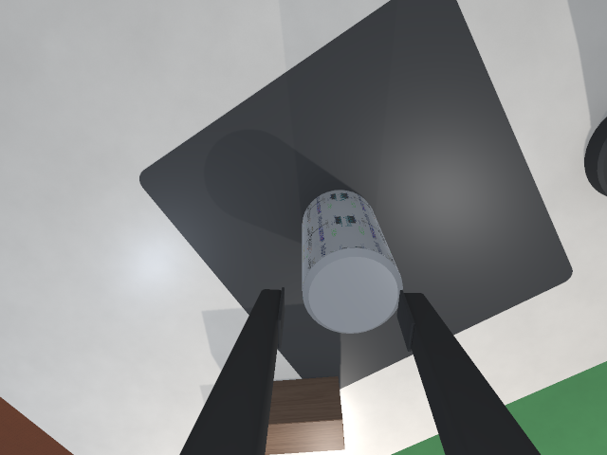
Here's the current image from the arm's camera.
| z offset the surface at 343,343 from the surface at 259,137 | 87 mm |
| estimated 3D distance, the can near 347,264 to the block near 305,416 | 222 mm |
| farthest of the block near 305,416 and the can near 347,264 | The block |
| more distant: the surface at 514,139 or the surface at 341,340 | The surface at 341,340 |
| depth of the surface at 499,339 | 436 mm |
| 3D dist the surface at 499,339 to the surface at 133,358 | 389 mm |
| the surface at 385,167 depth value | 360 mm |
| the surface at 133,358 depth value | 444 mm |
